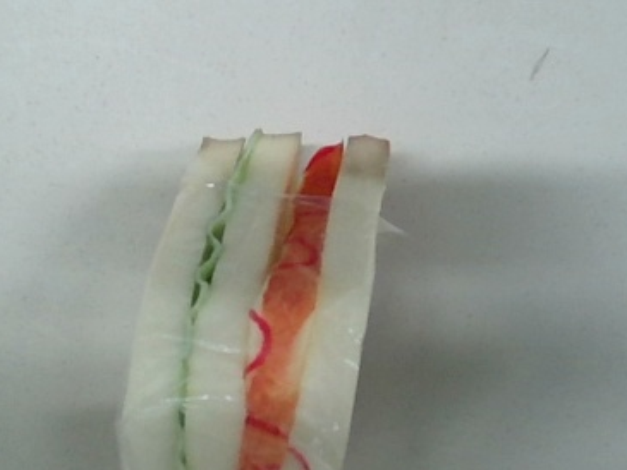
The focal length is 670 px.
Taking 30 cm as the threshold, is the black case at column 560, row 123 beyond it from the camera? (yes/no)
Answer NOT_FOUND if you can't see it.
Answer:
NOT_FOUND
Compute the depth of the sandwich at column 256, row 374 in camera coordinates. Report lengths in cm. Just the number. Answer NOT_FOUND if you can't see it.
Answer:
11.8
